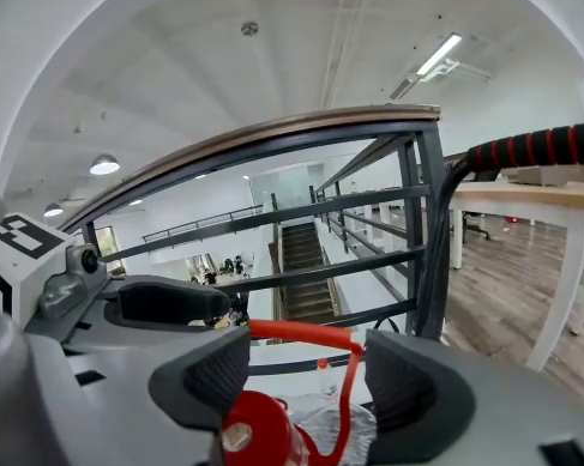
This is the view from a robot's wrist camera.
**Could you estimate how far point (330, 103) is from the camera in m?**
4.23

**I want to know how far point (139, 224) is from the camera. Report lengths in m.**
6.21

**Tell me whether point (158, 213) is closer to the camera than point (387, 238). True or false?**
false

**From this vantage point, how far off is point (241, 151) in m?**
0.44

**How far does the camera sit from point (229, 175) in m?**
6.23

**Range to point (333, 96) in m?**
3.95

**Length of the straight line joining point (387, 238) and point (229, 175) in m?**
6.19

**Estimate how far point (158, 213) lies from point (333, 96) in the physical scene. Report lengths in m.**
7.39

